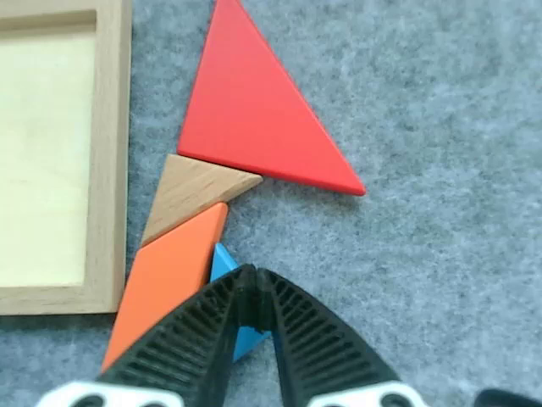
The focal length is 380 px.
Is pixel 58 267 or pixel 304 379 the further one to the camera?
pixel 58 267

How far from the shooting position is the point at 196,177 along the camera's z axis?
0.433 ft

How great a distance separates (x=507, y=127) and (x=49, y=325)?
0.177 meters

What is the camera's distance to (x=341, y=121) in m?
0.141

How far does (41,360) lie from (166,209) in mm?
71

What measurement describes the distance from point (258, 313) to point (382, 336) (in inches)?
1.81

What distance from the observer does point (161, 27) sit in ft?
0.496

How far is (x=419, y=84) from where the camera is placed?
5.56 inches

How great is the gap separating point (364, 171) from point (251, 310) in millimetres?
64

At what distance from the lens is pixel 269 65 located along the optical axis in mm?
137

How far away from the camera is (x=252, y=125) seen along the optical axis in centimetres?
13.4

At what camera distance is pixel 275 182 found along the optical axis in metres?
0.140

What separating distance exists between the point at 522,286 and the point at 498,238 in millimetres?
17

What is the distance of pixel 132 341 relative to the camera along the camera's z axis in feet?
0.408

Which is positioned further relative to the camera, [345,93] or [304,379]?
[345,93]

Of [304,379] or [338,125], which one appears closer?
[304,379]

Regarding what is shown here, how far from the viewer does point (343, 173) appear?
13.0 cm

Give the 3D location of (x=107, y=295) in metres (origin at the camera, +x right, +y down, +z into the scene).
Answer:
(-0.058, 0.031, 0.129)

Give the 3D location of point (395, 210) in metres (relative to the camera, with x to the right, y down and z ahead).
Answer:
(0.041, 0.002, 0.136)

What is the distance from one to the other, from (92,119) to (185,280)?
0.221 feet

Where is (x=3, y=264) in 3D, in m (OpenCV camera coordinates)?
(-0.101, 0.022, 0.139)
